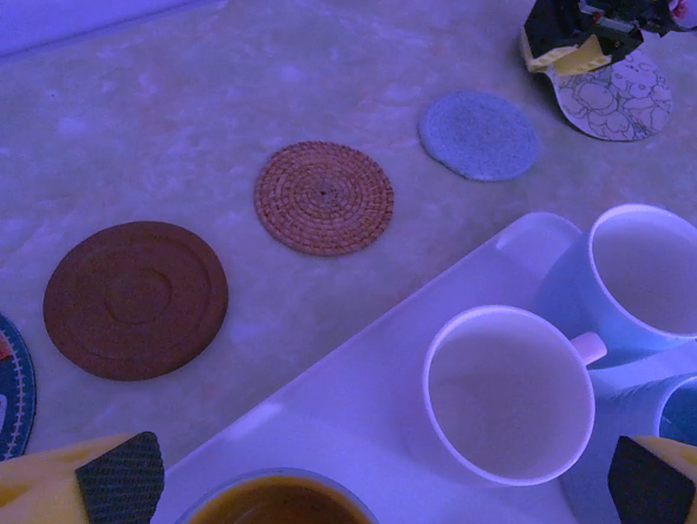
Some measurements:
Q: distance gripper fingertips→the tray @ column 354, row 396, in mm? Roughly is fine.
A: 206 millimetres
